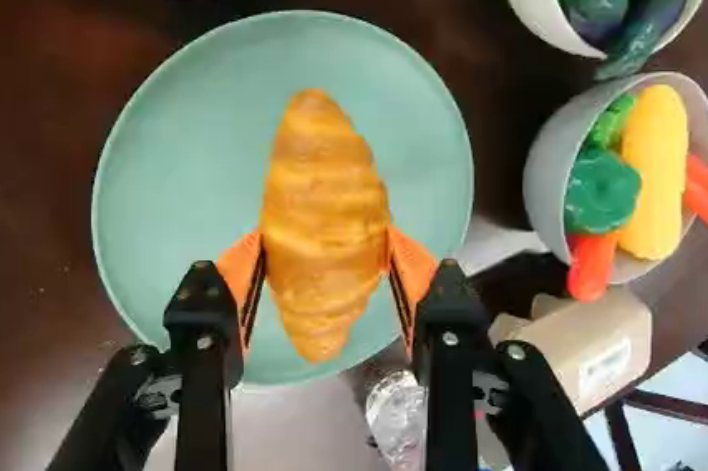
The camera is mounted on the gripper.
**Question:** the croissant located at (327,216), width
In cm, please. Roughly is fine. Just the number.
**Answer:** 6

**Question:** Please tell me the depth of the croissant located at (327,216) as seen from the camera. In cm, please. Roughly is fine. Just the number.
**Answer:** 17

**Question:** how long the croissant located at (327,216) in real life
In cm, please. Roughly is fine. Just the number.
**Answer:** 12

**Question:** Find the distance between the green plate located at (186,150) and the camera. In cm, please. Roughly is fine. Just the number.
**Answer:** 24

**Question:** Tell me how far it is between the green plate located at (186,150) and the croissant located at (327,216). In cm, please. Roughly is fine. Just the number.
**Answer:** 12

